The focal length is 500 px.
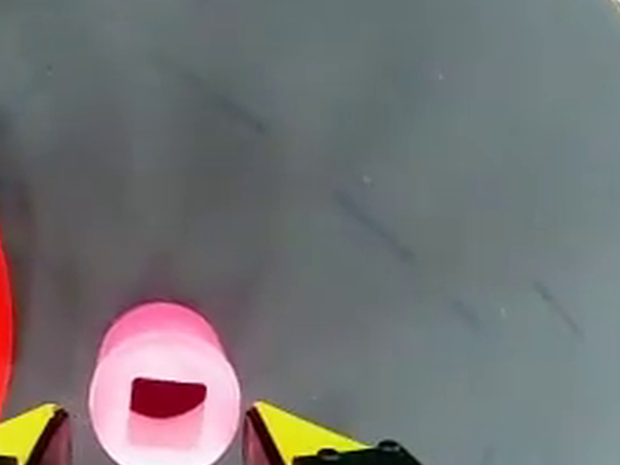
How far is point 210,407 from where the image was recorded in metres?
0.107

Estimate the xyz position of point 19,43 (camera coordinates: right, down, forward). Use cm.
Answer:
(-9.7, -6.8, 14.3)

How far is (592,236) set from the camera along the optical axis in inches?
8.51

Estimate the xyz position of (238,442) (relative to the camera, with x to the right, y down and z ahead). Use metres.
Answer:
(-0.022, 0.073, 0.162)

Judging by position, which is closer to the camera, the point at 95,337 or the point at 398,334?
the point at 95,337

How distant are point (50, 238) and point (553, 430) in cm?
23.5

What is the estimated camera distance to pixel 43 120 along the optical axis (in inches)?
5.72

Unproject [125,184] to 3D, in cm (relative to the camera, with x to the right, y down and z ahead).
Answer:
(-6.0, -1.6, 15.3)

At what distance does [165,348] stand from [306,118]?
3.93 inches

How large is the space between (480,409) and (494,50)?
15.1 centimetres

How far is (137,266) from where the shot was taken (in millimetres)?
154

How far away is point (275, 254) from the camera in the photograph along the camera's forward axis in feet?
0.551

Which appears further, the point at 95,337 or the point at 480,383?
the point at 480,383

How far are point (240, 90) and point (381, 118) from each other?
53 mm

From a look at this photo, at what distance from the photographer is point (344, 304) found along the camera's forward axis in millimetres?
175

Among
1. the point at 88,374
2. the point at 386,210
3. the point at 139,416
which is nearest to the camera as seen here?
the point at 139,416

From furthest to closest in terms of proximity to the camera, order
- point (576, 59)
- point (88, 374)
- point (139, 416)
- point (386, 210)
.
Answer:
point (576, 59), point (386, 210), point (88, 374), point (139, 416)

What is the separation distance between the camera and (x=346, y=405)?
17.5 cm

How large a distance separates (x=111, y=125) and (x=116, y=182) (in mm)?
19

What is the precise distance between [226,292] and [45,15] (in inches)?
4.64

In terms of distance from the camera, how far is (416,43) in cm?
18.9

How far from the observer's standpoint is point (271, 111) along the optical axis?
0.169 m
